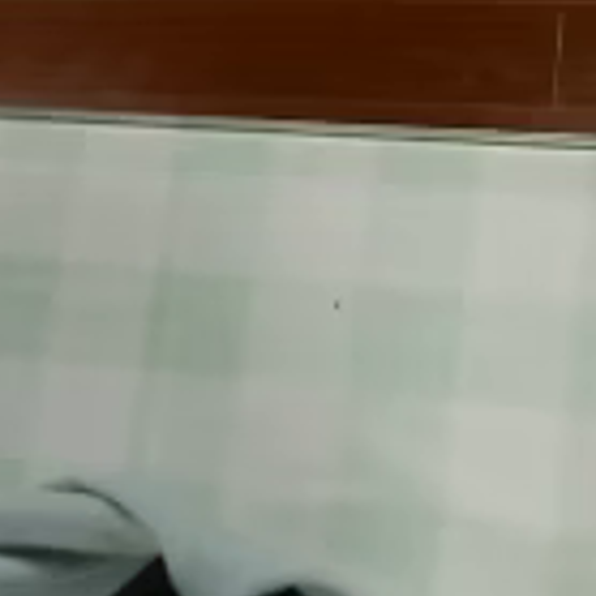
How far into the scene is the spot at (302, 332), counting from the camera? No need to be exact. 375 millimetres
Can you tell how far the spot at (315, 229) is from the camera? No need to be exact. 385 millimetres
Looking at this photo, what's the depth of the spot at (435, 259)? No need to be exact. 378 millimetres
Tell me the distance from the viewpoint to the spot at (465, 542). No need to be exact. 349 millimetres
